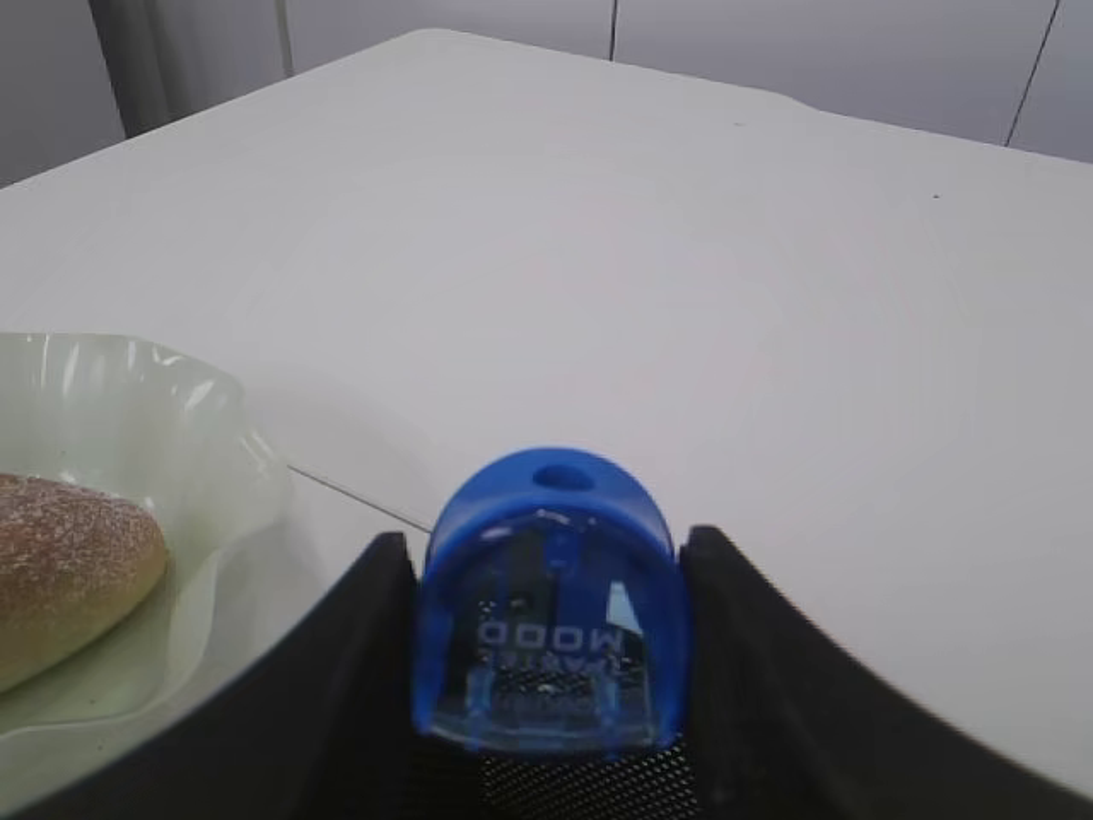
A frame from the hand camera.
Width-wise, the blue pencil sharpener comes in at 3.3 cm.
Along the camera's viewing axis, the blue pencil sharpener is 10.3 cm out.
